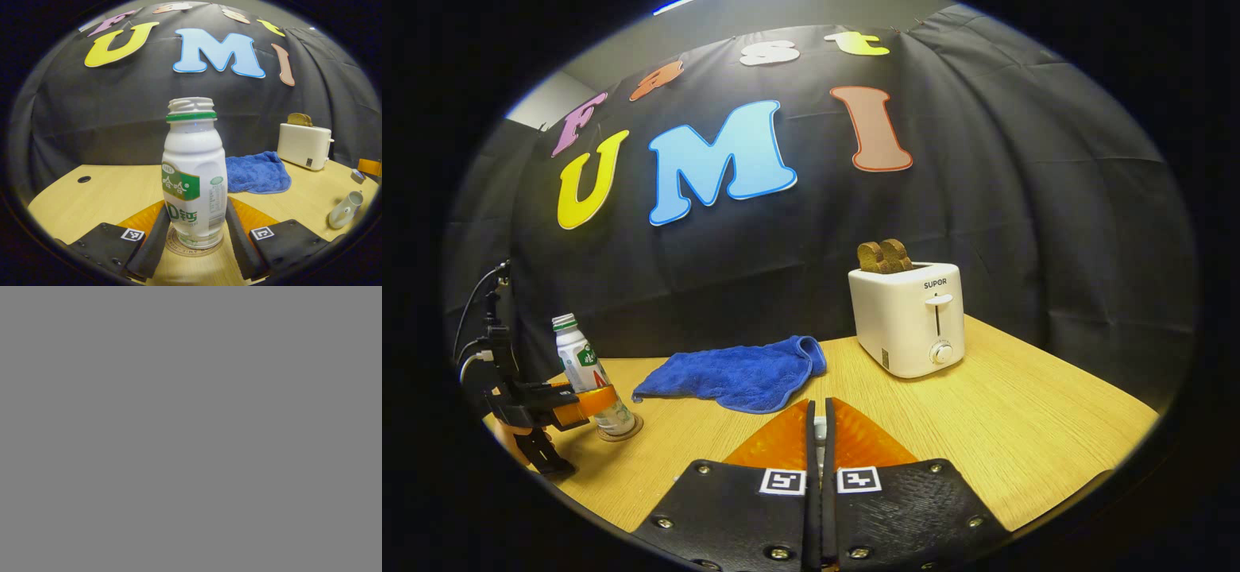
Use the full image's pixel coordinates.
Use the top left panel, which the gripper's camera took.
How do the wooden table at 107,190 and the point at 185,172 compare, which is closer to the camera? the point at 185,172
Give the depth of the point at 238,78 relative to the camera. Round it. 16 inches
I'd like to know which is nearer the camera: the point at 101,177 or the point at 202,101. the point at 202,101
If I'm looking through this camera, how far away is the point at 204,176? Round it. 3 inches
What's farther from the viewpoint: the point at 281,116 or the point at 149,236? the point at 281,116
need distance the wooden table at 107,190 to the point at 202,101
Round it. 14 inches
